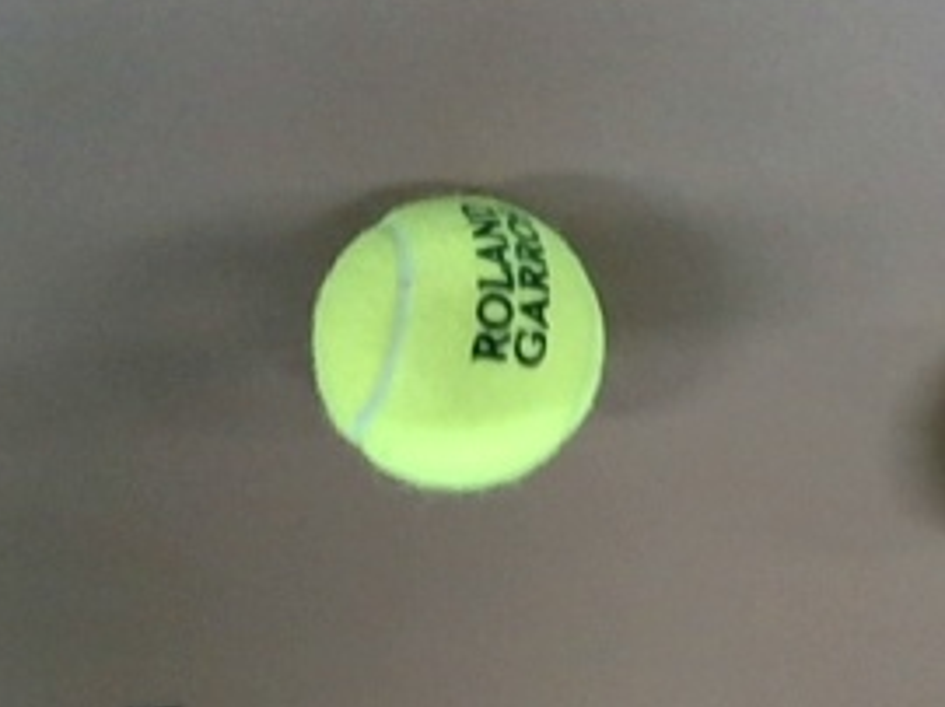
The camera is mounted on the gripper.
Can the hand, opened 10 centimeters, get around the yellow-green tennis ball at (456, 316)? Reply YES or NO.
YES.

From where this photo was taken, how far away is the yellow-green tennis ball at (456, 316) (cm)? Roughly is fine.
29 centimeters.

